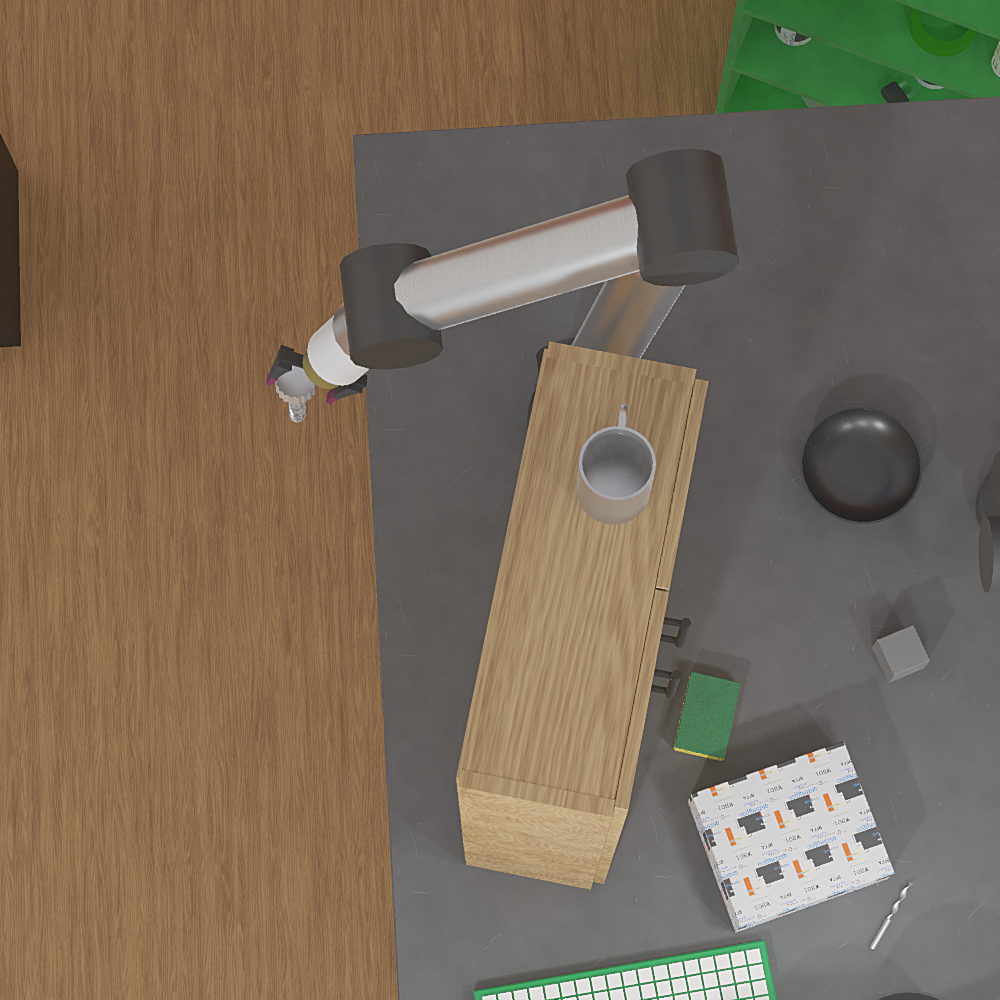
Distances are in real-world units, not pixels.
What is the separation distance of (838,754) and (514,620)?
68.2 centimetres

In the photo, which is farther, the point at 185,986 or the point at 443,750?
the point at 185,986

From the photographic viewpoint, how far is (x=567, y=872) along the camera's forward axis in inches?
117.98

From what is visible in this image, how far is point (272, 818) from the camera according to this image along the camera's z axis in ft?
13.145

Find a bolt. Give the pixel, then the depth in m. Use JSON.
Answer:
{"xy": [295, 392], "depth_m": 2.969}

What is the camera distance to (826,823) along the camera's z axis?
120.75 inches

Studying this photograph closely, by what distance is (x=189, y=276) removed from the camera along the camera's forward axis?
424.5 centimetres

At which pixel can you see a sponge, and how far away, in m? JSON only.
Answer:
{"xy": [707, 716], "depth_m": 3.143}

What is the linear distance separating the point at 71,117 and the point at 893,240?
161.6cm

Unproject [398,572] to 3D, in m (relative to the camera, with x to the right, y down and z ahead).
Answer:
(-0.128, 0.092, 3.216)

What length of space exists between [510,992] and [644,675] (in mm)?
672

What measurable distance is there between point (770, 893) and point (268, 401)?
1.484m

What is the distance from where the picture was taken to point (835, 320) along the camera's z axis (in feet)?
10.841

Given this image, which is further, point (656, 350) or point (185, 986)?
point (185, 986)

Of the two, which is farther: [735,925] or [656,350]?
[656,350]

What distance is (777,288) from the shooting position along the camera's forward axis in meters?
3.316

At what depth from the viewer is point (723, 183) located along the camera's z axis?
2.596m

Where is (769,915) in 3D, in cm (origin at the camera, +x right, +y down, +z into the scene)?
(32.2, 49.6, 303.8)

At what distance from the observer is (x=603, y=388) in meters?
2.631
